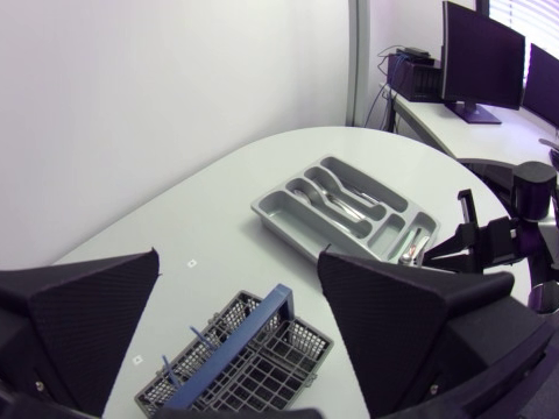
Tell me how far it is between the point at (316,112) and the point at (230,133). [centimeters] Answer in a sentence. Measured point to point, the point at (316,112) and the point at (230,133) are 50.6 centimeters apart.
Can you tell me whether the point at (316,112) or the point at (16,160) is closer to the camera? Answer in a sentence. In the depth comparison of the point at (316,112) and the point at (16,160), the closer one is the point at (16,160).
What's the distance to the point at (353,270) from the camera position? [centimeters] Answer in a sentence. The point at (353,270) sits 8.5 centimeters from the camera.
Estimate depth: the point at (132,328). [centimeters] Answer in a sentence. The camera sees the point at (132,328) at a depth of 7.5 centimeters.
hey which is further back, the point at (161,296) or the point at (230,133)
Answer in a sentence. Between the point at (161,296) and the point at (230,133), the one lying at greater depth is the point at (230,133).
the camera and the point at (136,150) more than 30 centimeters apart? yes
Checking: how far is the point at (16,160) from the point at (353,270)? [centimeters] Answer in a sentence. Taking depth into account, the point at (16,160) and the point at (353,270) are 63.2 centimeters apart.
